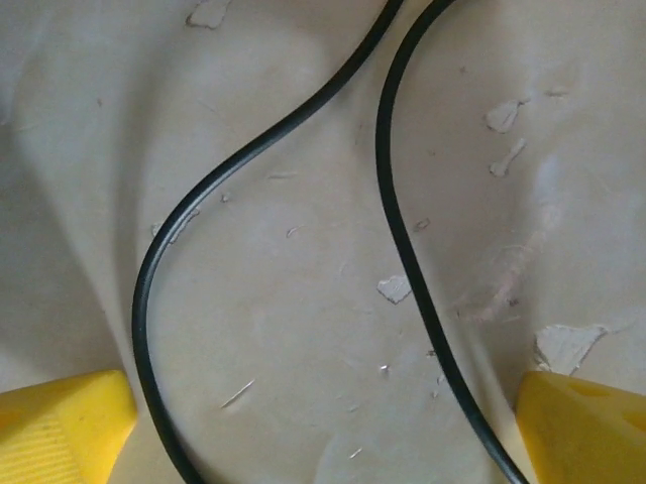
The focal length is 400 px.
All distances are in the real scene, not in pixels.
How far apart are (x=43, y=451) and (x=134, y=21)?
91 mm

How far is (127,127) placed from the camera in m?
0.09

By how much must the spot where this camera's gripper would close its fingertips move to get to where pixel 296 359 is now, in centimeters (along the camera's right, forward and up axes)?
(-0.6, -0.1, 0.8)

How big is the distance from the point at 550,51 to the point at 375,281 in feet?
0.22

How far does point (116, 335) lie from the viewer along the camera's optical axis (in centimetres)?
9.3

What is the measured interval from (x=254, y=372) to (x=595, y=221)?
0.287 feet

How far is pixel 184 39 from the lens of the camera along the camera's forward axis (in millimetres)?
92

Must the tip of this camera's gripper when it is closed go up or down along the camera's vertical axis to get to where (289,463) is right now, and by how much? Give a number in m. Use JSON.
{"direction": "down", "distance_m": 0.017}

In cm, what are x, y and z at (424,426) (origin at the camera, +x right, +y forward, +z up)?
(2.6, 9.3, -4.3)

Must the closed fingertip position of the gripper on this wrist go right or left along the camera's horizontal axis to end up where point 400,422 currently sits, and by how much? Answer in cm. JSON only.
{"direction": "right", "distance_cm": 1.9}

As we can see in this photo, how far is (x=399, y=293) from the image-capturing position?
93mm

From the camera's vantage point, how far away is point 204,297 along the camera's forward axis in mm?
93

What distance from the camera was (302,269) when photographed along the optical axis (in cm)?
9.3

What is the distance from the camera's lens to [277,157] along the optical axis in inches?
3.64

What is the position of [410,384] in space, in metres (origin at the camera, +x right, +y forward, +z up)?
(0.022, 0.093, -0.033)

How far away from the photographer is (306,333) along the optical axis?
0.09 metres

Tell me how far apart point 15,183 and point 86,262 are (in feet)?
0.08

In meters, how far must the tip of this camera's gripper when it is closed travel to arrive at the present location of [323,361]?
0.007

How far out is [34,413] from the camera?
0.07 meters

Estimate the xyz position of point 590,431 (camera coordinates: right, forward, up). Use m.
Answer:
(0.047, 0.067, -0.032)

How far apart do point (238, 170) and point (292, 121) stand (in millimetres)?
17
